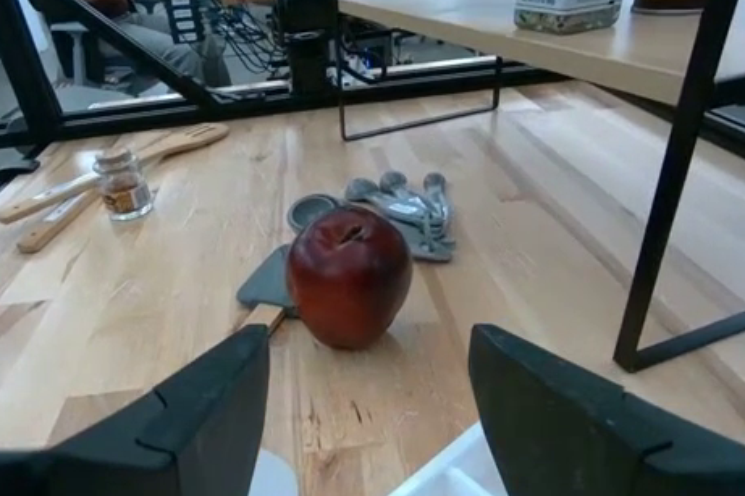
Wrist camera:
Is the gap between the fingertips and the red apple @ column 349, row 277 smaller than 20 centimetres? Return a boolean.
True
